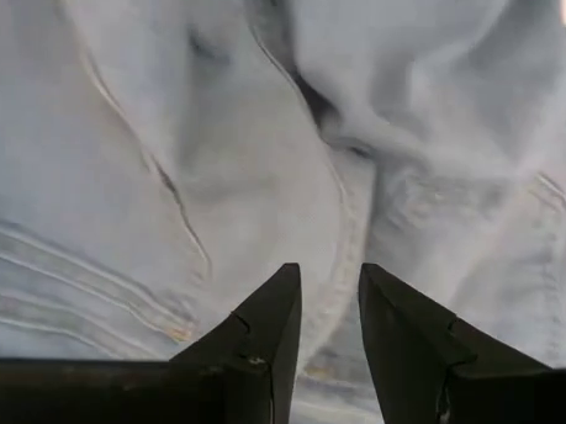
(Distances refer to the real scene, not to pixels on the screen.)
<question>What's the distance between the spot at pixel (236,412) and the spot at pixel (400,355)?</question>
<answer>43 millimeters</answer>
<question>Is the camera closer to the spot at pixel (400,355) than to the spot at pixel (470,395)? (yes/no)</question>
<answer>no</answer>
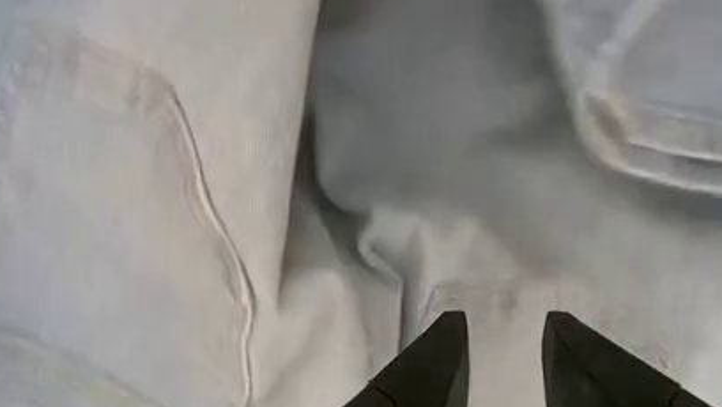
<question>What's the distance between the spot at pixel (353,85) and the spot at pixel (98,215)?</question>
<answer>127 millimeters</answer>
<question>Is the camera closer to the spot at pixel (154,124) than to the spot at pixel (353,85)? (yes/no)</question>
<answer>yes</answer>
